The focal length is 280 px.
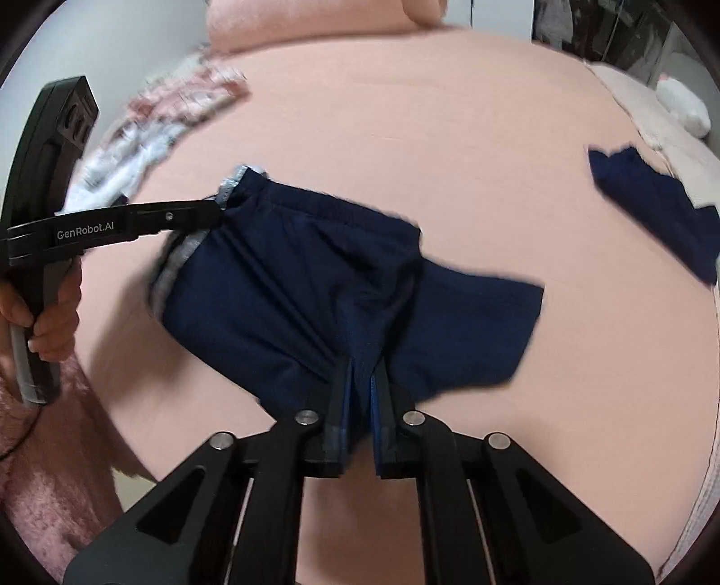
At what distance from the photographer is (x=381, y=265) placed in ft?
0.47

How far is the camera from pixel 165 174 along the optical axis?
11.13 inches

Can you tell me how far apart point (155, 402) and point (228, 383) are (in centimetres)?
6.9

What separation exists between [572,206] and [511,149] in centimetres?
7.9

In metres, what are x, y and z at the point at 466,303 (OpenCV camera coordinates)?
(0.058, 0.002, 0.138)

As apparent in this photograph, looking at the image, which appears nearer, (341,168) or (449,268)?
(449,268)

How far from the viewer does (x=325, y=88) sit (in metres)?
0.30

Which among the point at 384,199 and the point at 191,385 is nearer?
the point at 191,385

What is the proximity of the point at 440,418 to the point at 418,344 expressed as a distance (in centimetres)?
3.9

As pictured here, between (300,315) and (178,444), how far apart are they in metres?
0.12

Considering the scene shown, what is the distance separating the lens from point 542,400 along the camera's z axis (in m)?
0.12

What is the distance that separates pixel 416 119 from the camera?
0.771ft

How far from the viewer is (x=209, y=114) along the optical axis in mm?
332

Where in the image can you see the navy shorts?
[315,288]

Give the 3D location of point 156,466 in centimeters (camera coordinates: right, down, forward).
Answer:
(-13.8, 11.6, 12.9)

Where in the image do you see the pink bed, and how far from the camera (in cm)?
(427, 148), 21.1 cm

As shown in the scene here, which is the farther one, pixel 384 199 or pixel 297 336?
pixel 384 199

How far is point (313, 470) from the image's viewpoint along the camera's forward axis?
2.53 inches

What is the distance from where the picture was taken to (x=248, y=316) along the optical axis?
145 millimetres
